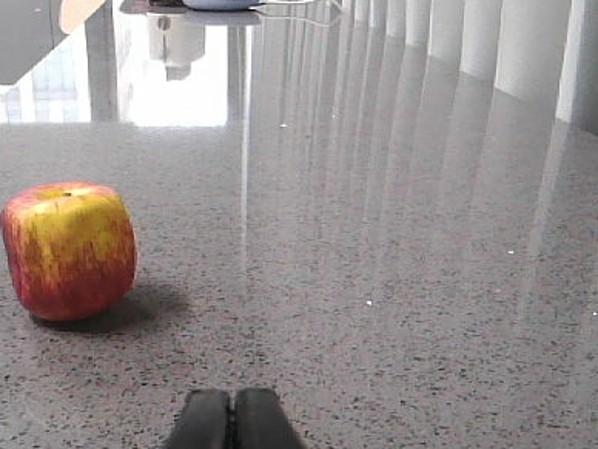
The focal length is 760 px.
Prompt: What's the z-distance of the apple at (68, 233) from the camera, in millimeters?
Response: Estimated at 375 millimeters.

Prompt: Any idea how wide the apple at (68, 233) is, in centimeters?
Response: Around 6.4 centimeters across.

